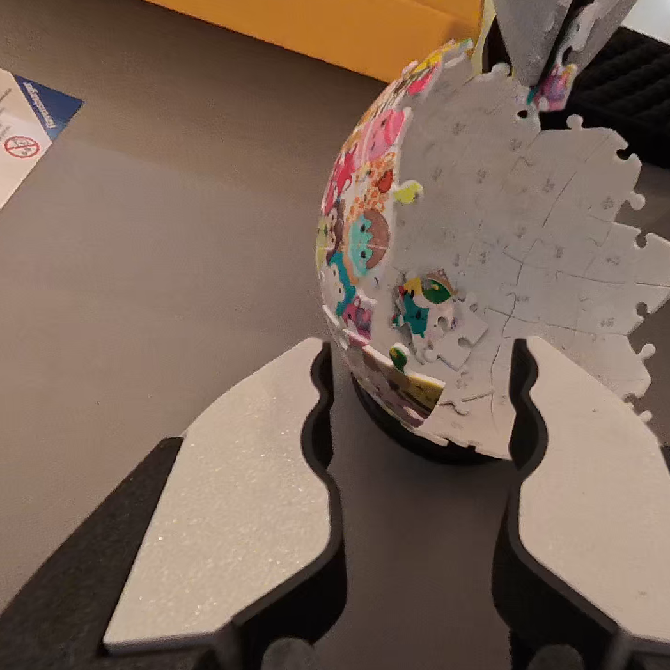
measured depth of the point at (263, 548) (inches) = 2.9
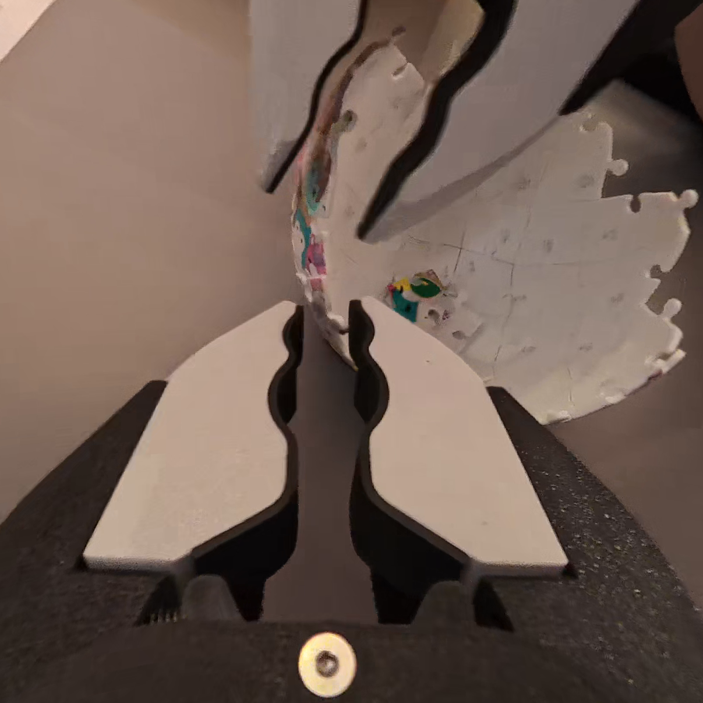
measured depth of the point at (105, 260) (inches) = 7.2
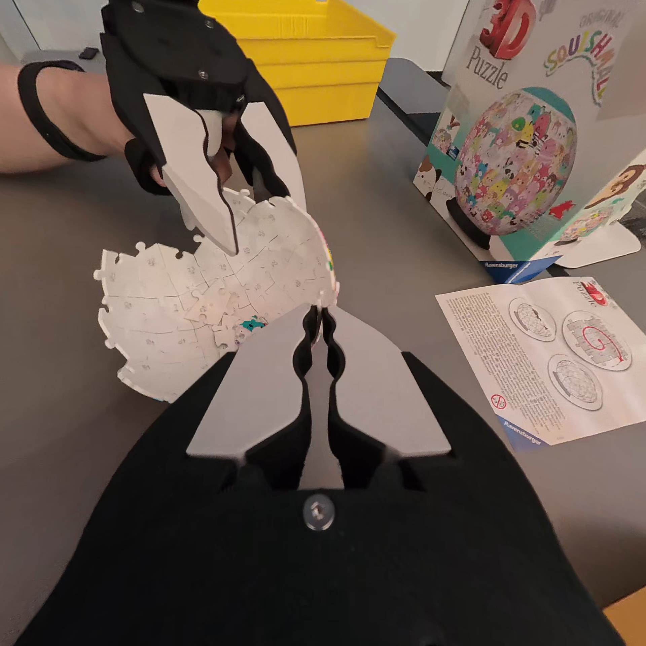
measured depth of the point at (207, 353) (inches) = 7.2
